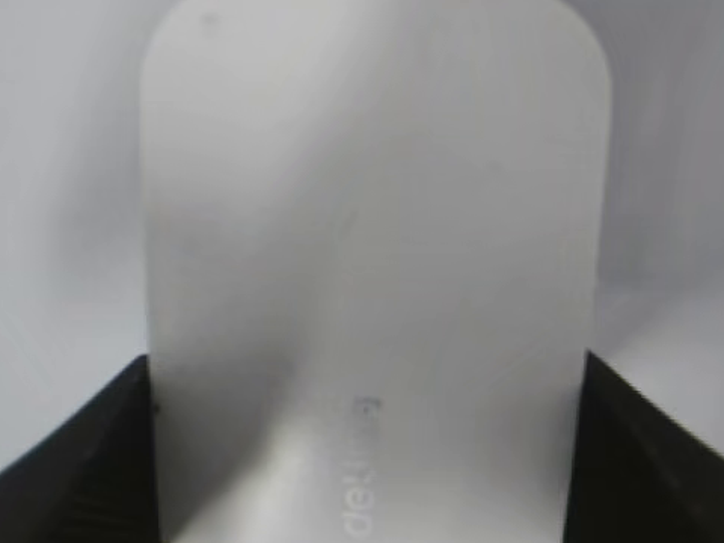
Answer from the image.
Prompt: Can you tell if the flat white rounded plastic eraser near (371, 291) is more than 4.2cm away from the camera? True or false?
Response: true

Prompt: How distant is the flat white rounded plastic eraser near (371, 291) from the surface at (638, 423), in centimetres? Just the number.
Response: 3.8

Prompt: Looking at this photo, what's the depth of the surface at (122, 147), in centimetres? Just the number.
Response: 13.0

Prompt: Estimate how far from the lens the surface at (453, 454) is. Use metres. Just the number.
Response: 0.105

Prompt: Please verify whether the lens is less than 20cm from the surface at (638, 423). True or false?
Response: true

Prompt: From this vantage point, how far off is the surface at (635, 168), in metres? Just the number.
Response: 0.126

